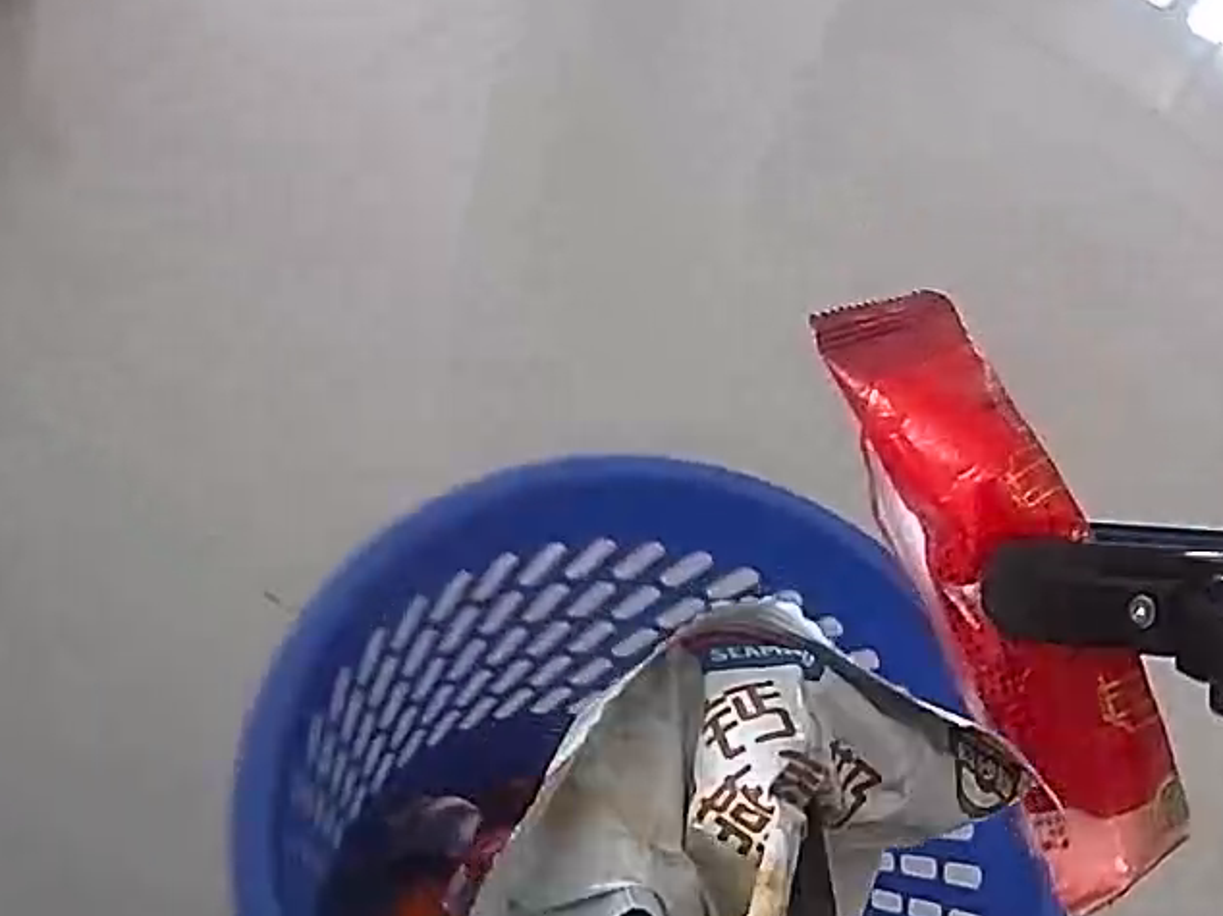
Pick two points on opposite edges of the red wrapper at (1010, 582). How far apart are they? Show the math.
Real size: about 13.0 cm
Endpoints: (874, 302), (1151, 871)
Size in the image = sqrt((1151 - 874)^2 + (871 - 302)^2) = 633 px
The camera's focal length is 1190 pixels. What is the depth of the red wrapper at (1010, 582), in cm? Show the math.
Distance = focal length * real size / size in the image = 1190 * 13.0 / 633 = 24.4 cm
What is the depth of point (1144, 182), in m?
1.08
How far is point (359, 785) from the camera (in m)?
0.40
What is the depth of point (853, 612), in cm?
40.9
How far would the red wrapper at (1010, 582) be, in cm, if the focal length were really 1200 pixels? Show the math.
Distance = focal length * real size / size in the image = 1200 * 13.0 / 633 = 24.6 cm
